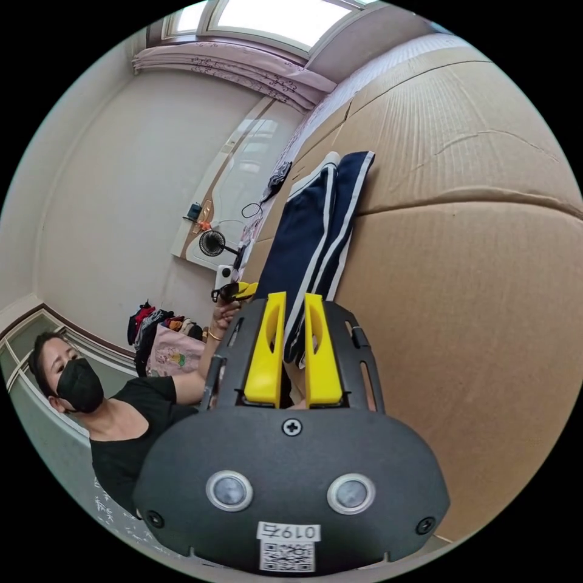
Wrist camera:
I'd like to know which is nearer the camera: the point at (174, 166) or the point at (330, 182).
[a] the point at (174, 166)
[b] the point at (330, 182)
[b] the point at (330, 182)
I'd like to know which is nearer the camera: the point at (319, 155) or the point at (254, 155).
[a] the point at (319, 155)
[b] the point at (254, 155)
[a] the point at (319, 155)
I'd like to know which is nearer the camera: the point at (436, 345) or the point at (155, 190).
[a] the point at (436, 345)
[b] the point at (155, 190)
[a] the point at (436, 345)
